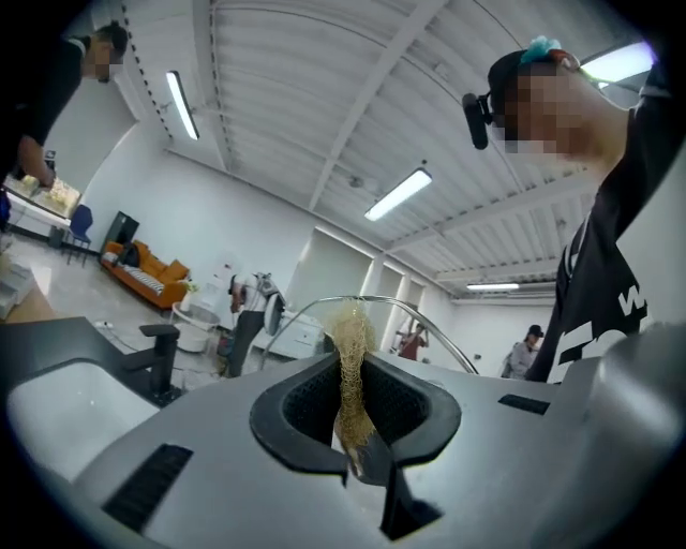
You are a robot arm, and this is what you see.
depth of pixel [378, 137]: 57.0in
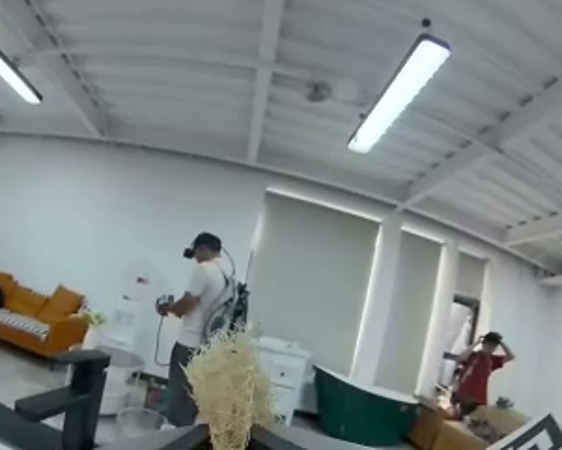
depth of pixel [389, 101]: 74.1in
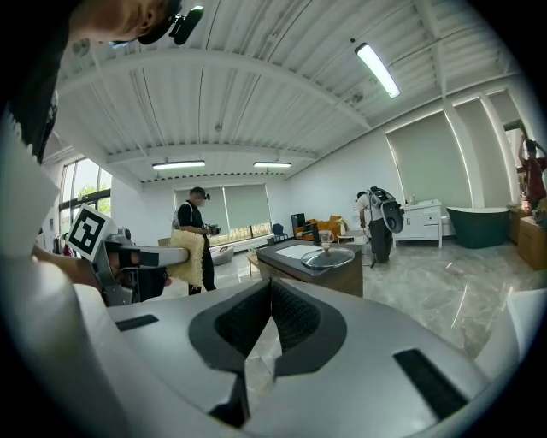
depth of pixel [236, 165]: 153.7in
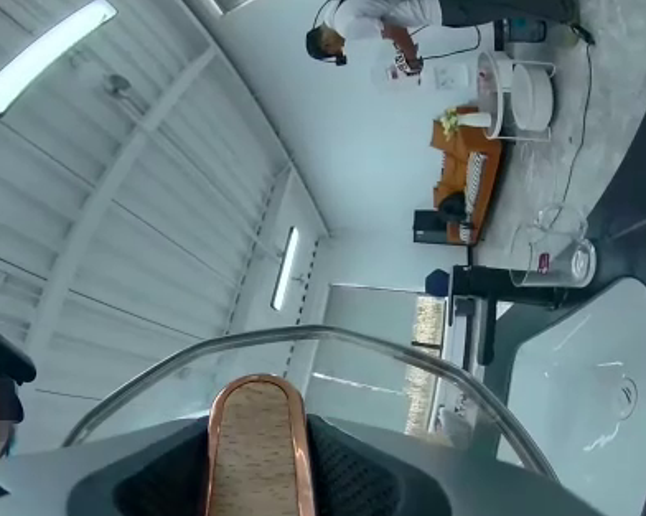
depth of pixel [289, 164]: 141.6in
